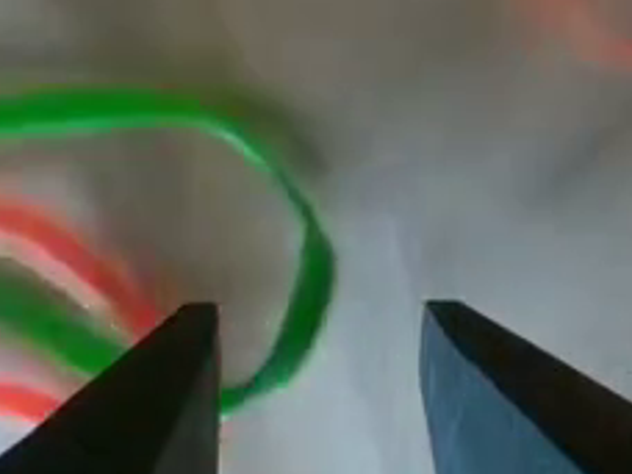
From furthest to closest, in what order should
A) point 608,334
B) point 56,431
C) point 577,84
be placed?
1. point 608,334
2. point 577,84
3. point 56,431

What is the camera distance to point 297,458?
136 mm

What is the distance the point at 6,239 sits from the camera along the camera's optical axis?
11.5 cm

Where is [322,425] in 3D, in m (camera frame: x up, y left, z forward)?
(-0.027, -0.001, 0.131)

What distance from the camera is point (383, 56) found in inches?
3.82

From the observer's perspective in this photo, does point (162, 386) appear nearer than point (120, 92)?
Yes

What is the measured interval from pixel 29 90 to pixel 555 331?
7.2 centimetres

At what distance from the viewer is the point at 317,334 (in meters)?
0.121

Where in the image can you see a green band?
(297, 314)

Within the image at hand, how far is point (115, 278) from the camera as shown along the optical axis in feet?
0.387

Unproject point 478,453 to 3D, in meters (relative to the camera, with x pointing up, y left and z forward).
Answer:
(-0.021, -0.015, 0.090)

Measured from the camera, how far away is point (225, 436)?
135 millimetres

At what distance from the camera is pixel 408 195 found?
107mm

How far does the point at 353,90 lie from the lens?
0.326ft

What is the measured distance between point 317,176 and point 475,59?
23 millimetres

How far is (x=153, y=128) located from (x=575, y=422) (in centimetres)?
5.6

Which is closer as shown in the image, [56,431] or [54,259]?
[56,431]
